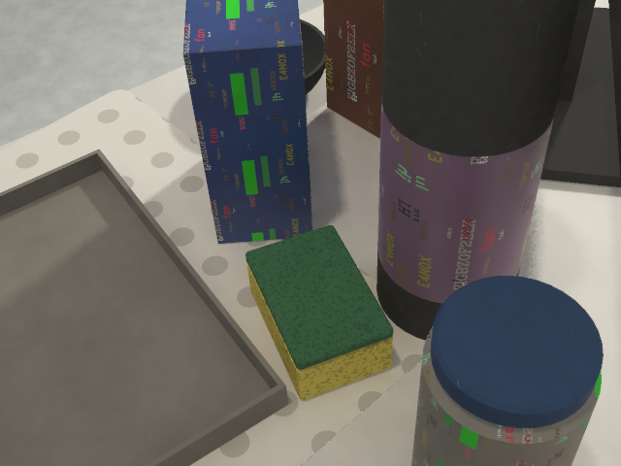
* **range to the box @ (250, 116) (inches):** 19.6
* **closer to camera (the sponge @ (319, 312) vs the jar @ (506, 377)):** jar
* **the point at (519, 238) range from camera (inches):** 18.3
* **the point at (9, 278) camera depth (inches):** 22.1
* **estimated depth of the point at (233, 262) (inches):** 22.3
